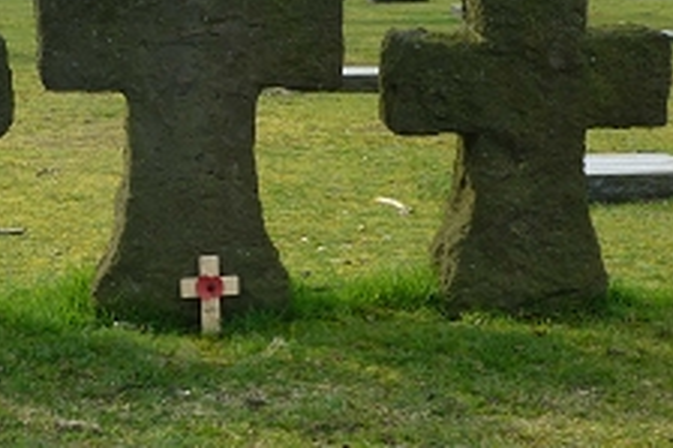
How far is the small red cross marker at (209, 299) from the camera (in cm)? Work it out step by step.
Edges: (209, 254), (209, 336)
True size across the line of sight ≈ 29.6 cm
Size in the image = 336 - 254 = 82 px
Focal length ≈ 1520 px
Depth = focal length * true size / size in the image = 1520 * 29.6 / 82 = 548.7 cm
